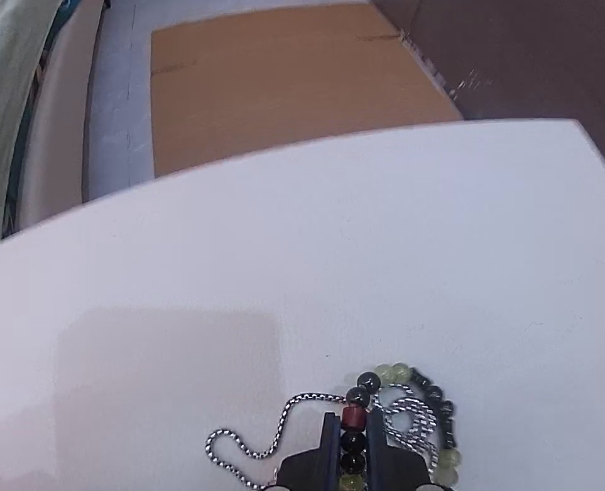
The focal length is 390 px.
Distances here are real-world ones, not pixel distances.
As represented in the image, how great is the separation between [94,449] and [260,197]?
0.125 metres

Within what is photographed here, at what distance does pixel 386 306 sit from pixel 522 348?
6.4 centimetres

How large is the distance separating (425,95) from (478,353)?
2.884 feet

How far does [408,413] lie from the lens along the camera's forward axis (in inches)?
5.07

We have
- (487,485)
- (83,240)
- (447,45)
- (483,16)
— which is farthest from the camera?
(447,45)

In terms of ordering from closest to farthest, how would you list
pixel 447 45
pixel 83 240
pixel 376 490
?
1. pixel 376 490
2. pixel 83 240
3. pixel 447 45

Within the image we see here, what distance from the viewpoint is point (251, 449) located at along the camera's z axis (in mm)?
122

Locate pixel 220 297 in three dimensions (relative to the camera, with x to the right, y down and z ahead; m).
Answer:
(-0.032, 0.020, 0.148)

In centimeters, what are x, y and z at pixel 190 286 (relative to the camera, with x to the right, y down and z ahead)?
(-4.5, 1.5, 14.9)

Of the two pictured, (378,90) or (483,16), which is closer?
(483,16)

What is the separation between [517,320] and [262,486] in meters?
0.127

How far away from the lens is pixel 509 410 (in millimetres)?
130

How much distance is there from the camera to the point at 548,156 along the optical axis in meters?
0.194

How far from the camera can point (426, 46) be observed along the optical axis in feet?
2.970

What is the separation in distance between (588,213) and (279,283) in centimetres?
17.7

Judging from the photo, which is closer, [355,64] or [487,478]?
[487,478]

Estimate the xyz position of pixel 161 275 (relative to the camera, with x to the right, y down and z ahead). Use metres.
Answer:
(-0.058, 0.011, 0.151)

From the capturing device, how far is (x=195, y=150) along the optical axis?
763mm

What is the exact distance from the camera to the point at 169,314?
0.144 meters

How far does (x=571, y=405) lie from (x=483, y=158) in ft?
0.438

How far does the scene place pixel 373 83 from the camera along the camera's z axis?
88.5 cm

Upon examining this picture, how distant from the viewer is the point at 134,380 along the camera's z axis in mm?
131

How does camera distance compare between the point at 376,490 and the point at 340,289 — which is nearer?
the point at 376,490
